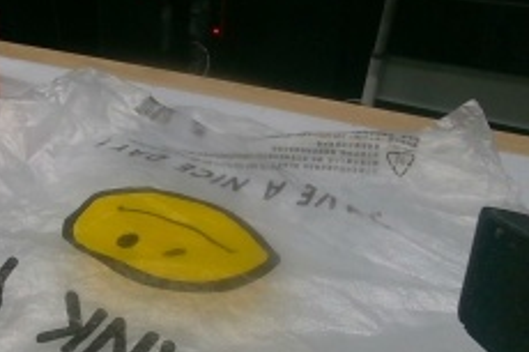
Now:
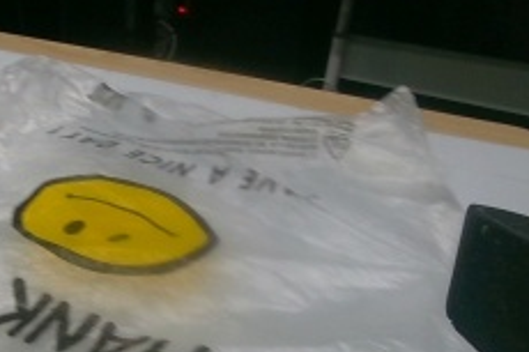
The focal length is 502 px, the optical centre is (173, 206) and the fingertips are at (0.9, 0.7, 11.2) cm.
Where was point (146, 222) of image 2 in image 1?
[201, 236]
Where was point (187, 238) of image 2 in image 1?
[246, 254]
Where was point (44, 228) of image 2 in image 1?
[97, 241]
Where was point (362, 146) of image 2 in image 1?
[428, 162]
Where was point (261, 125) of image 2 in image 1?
[317, 139]
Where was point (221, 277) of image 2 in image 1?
[286, 296]
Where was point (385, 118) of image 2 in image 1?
[452, 133]
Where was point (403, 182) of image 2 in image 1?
[476, 200]
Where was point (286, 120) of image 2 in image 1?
[345, 134]
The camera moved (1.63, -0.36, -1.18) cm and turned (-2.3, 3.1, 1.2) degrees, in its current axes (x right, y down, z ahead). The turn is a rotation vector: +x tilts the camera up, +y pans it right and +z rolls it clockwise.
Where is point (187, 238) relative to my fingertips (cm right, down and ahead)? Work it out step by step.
In image 1: (246, 254)
Lens distortion: small
Without the rotation = (246, 254) rotated by (2.3, -3.1, -1.2) degrees = (219, 232)
Disparity in x = 219 − 187 = 32 px
Pixels from centre = 219 − 173 = 46 px
Depth = (focal length × move right − pixels from centre × move ahead) ÷ disparity = (502 × 1.63 − 46 × (-1.18)) ÷ 32 = (818.26 − (-54.28)) ÷ 32 = 872.54 ÷ 32 = 27.3 cm
Right of the camera = (x − centre x) × depth ÷ focal length = (187 − 173) × 27.3 ÷ 502 = 0.8 cm
Down from the camera = (y − centre y) × depth ÷ focal length = (238 − 206) × 27.3 ÷ 502 = 1.7 cm
Offset = (right, down, depth) − fingertips = (0.8, 1.7, 27.3) − (0.9, 0.7, 11.2) = (-0.1, 1.0, 16.1) cm
Would closing now pinch that exact spot? no
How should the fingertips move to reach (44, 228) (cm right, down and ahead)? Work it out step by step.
In image 1: (97, 241)
Lens distortion: small
Without the rotation = (97, 241) rotated by (2.3, -3.1, -1.2) degrees = (70, 223)
Disparity in x = 70 − 44 = 26 px
Pixels from centre = 70 − 173 = -103 px
Depth = (focal length × move right − pixels from centre × move ahead) ÷ disparity = (502 × 1.63 − (-103) × (-1.18)) ÷ 26 = (818.26 − 121.54) ÷ 26 = 696.72 ÷ 26 = 26.8 cm
Right of the camera = (x − centre x) × depth ÷ focal length = (44 − 173) × 26.8 ÷ 502 = -6.9 cm
Down from the camera = (y − centre y) × depth ÷ focal length = (228 − 206) × 26.8 ÷ 502 = 1.2 cm
Offset = (right, down, depth) − fingertips = (-6.9, 1.2, 26.8) − (0.9, 0.7, 11.2) = (-7.8, 0.5, 15.6) cm
Would closing now pinch that exact spot? no
